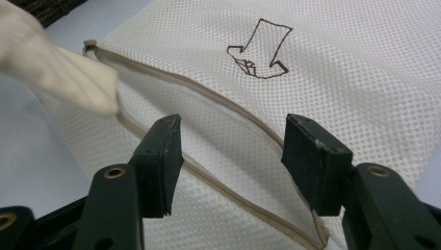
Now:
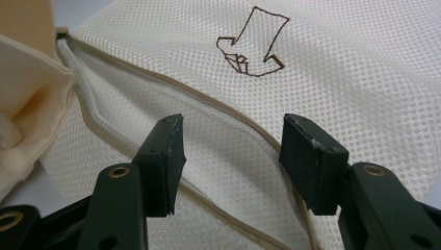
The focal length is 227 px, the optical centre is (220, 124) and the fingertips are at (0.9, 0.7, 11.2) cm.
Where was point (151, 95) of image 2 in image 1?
[170, 93]
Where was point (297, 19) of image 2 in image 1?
[299, 29]
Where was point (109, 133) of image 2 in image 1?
[137, 126]
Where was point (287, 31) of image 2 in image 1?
[290, 40]
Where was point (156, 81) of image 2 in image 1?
[175, 81]
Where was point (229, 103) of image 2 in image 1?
[238, 101]
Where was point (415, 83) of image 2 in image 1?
[405, 83]
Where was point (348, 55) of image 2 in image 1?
[346, 60]
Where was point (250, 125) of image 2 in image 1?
[256, 123]
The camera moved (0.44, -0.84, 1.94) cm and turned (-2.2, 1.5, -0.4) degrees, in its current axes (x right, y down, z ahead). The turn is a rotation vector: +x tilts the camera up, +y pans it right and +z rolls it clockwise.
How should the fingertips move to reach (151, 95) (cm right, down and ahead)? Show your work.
Match in image 1: (170, 93)
Lens distortion: small
Without the rotation = (170, 93) rotated by (2.2, -1.5, 0.4) degrees = (164, 83)
Shift in x = 164 - 151 = 13 px
Pixels from centre = 164 - 220 = -56 px
Depth = (focal length * move right - pixels from centre * move ahead) / shift = (227 * 0.44 - (-56) * 1.94) / 13 = (99.88 - (-108.64)) / 13 = 208.52 / 13 = 16.0 cm
Right of the camera = (x - centre x) * depth / focal length = (151 - 220) * 16.0 / 227 = -4.9 cm
Down from the camera = (y - centre y) * depth / focal length = (95 - 124) * 16.0 / 227 = -2.0 cm
From the fingertips = (right, down, depth) - fingertips = (-4.9, -2.0, 16.0) - (0.9, 0.7, 11.2) = (-5.8, -2.7, 4.8) cm
If I closed now, would that point be between the fingertips? no
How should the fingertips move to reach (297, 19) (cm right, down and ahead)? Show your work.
Match in image 1: (299, 29)
Lens distortion: small
Without the rotation = (299, 29) rotated by (2.2, -1.5, 0.4) degrees = (294, 20)
Shift in x = 294 - 297 = -3 px, too small to triangulate
Depth ≈ 17.8 cm
Right of the camera ≈ 6.2 cm
Down from the camera ≈ -8.3 cm
From the fingertips = (right, down, depth) - fingertips = (6.2, -8.3, 17.8) - (0.9, 0.7, 11.2) = (5.3, -9.0, 6.6) cm
If I closed now, would that point be between the fingertips? no
